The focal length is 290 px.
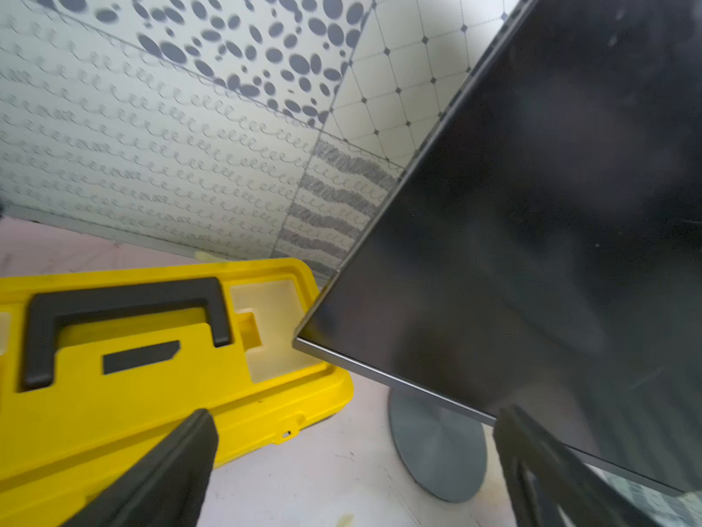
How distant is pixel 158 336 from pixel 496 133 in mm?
271

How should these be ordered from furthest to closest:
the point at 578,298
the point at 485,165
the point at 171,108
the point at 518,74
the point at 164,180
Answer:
1. the point at 164,180
2. the point at 171,108
3. the point at 578,298
4. the point at 485,165
5. the point at 518,74

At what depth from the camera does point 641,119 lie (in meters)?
0.135

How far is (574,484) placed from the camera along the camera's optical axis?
6.4cm

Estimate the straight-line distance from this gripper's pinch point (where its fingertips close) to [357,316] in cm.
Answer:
14.4

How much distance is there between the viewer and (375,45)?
330 millimetres

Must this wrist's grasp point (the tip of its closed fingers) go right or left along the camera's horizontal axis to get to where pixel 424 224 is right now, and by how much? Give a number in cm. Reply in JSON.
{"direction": "right", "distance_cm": 4.3}

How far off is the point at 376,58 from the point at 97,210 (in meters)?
0.454

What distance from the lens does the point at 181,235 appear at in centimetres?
50.5

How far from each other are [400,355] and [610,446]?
0.301 metres

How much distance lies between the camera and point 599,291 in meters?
0.201

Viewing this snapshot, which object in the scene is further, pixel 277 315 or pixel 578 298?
pixel 277 315

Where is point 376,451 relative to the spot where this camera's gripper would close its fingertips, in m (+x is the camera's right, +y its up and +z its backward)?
(0.036, -0.211, -0.345)

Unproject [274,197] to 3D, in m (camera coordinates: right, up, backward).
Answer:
(-0.120, 0.097, -0.465)

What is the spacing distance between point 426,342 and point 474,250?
0.314 ft

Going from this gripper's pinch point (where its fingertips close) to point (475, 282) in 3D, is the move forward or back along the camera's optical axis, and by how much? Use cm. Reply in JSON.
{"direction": "forward", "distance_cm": 11.0}

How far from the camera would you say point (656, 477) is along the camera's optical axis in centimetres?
38.9

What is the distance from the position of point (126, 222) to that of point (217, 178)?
17.5cm

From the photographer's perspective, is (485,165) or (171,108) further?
(171,108)

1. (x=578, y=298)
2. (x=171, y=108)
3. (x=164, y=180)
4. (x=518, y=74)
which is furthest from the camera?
(x=164, y=180)

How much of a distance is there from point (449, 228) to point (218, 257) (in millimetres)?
464

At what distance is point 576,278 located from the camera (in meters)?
0.197

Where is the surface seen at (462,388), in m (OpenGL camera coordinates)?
(0.111, -0.115, -0.292)

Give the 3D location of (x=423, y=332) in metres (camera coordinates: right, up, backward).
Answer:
(0.060, -0.053, -0.244)

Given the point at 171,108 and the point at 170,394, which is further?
the point at 171,108

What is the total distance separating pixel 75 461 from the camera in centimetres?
18.3

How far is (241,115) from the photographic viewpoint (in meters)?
0.373
